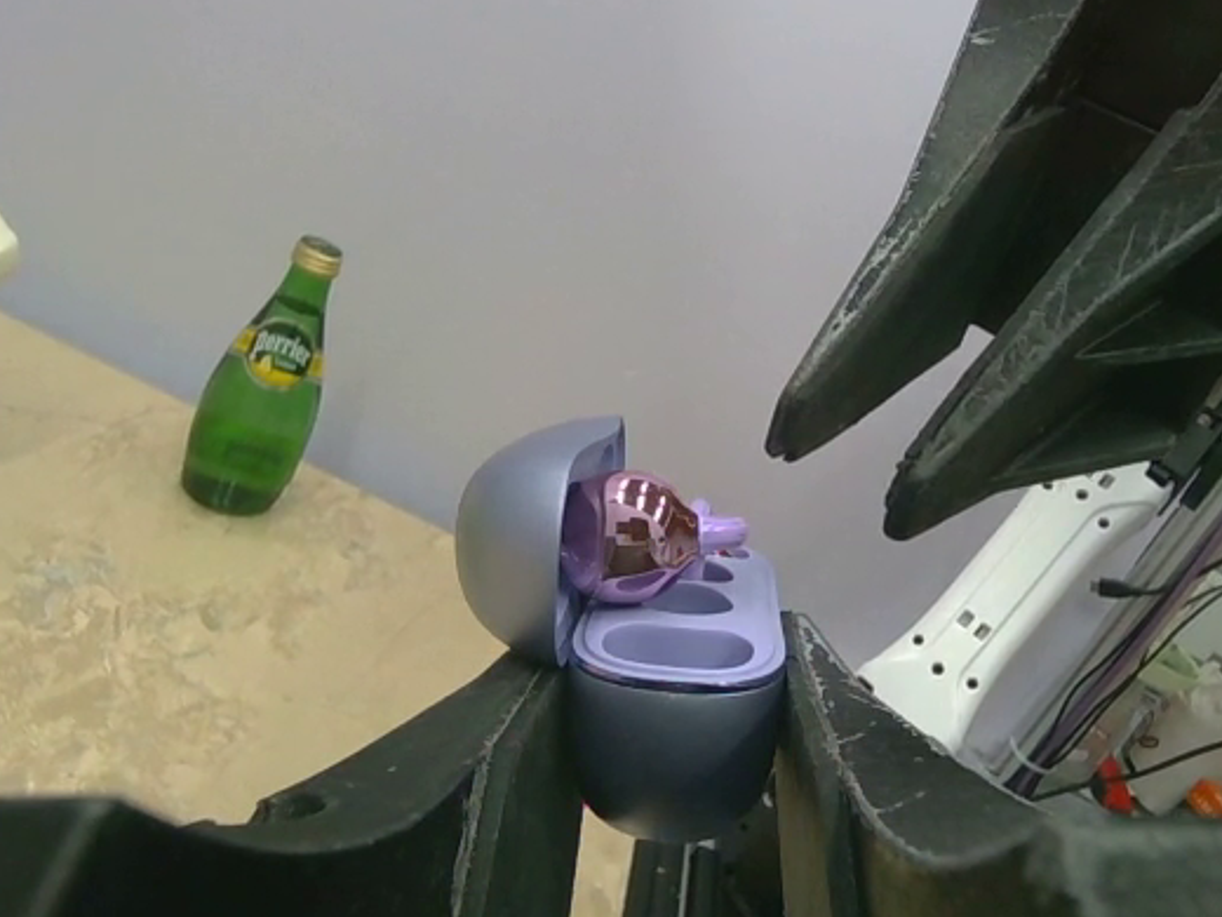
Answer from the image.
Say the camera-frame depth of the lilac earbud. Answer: It's 11.9 centimeters away.
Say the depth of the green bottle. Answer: It's 56.5 centimeters away.
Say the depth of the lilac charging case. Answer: It's 10.6 centimeters away.
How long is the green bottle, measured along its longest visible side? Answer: Looks like 19.0 centimeters.
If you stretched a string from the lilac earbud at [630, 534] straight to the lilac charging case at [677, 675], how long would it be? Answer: They're about 2.1 centimeters apart.
